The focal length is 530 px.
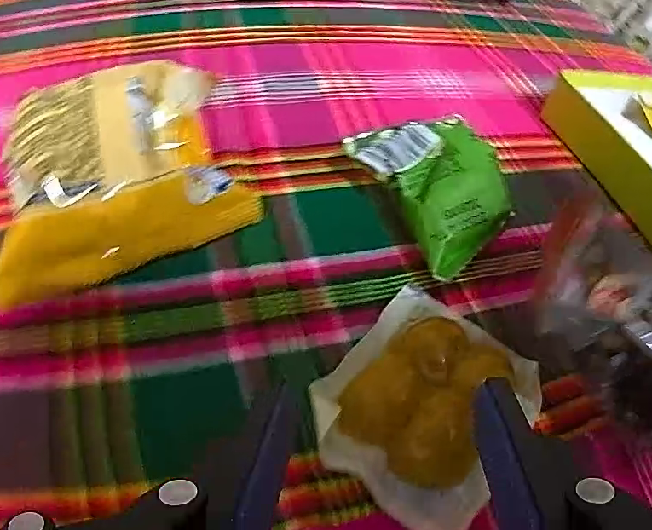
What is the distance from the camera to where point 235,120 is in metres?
0.258

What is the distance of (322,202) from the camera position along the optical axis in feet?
0.742

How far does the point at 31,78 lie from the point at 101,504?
255mm

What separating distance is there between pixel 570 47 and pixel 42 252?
0.430 meters

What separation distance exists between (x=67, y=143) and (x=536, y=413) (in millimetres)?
187

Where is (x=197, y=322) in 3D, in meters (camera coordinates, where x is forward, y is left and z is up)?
(0.181, 0.046, -0.020)

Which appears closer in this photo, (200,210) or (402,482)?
(402,482)

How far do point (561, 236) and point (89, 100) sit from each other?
0.558ft

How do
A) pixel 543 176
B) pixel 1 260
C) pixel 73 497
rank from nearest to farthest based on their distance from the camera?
pixel 73 497
pixel 1 260
pixel 543 176

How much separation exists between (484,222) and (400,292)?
0.042 m

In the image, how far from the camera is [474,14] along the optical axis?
1.324ft

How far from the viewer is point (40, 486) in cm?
13.4

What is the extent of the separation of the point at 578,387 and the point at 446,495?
0.235 ft

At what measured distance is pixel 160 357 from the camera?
0.557ft

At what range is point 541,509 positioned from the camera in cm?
7.3

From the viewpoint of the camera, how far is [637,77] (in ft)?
0.979

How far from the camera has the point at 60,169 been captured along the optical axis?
160 mm

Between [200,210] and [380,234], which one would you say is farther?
[380,234]

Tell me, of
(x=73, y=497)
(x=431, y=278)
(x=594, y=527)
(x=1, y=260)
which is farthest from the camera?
(x=431, y=278)

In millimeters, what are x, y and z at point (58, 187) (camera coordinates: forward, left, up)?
(159, 90, 26)

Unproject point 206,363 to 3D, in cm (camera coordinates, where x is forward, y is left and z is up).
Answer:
(17.1, 4.0, -3.3)

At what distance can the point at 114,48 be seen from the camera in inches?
11.81
